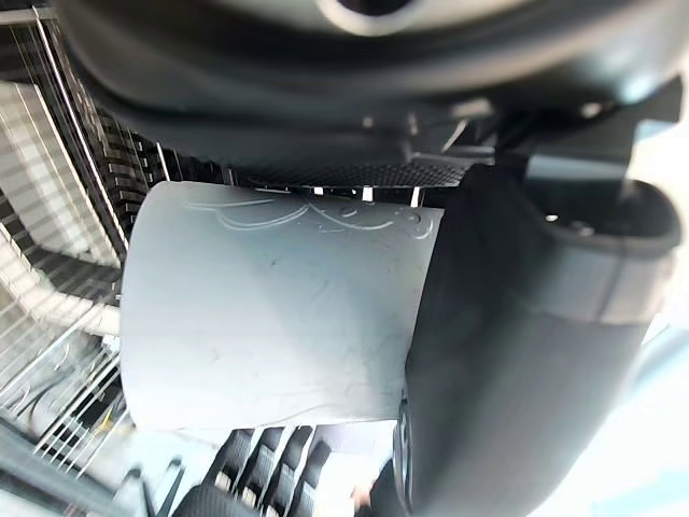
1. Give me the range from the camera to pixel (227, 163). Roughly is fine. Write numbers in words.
Seven centimetres.
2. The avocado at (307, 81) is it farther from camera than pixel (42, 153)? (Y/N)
Not visible.
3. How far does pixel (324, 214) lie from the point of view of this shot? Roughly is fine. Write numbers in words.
Eight centimetres.
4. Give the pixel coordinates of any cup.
(270, 322)
